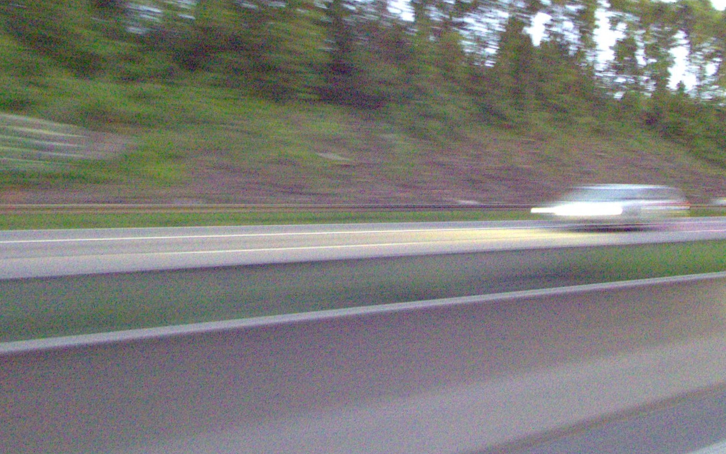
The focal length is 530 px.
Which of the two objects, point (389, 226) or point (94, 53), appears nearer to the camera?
point (389, 226)

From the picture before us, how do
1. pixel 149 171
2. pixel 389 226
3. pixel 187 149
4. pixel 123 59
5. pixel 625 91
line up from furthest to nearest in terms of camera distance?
1. pixel 625 91
2. pixel 123 59
3. pixel 187 149
4. pixel 149 171
5. pixel 389 226

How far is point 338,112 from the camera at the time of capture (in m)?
49.2

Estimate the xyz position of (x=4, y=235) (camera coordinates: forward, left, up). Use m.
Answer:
(15.59, 9.67, -0.19)

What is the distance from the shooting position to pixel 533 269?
5758 mm

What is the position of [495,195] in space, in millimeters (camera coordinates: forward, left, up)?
(38802, -9925, 2210)

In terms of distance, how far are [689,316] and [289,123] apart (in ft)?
134

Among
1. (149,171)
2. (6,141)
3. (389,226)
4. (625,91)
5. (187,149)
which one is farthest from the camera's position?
(625,91)

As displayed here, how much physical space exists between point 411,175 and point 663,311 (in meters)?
35.3

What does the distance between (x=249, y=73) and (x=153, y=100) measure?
13.9m

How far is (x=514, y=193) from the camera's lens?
4020 cm

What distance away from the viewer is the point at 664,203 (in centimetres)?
2007

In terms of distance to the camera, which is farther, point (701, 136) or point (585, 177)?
point (701, 136)

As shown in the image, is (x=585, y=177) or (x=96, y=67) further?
(x=585, y=177)

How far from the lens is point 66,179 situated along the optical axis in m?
28.3

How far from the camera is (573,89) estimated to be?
67413 mm

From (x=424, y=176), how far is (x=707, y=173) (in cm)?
4030

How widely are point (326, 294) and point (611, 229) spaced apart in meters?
17.8

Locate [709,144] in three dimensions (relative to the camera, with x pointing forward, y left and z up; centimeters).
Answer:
(6720, -4698, 1062)

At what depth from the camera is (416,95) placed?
49.9m

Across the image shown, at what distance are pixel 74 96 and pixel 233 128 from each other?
11.3 m

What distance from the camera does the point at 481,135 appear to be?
173 feet

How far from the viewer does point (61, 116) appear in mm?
32685
